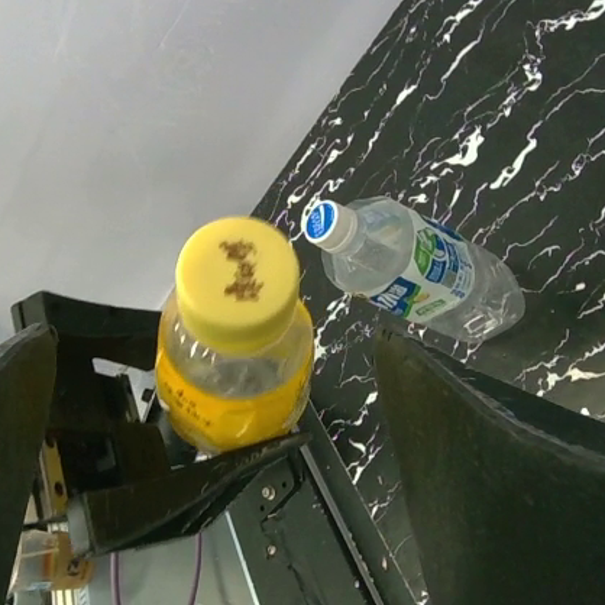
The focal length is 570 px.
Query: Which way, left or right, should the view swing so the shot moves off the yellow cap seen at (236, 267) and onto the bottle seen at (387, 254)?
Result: right
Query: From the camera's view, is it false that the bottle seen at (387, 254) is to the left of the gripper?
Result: yes
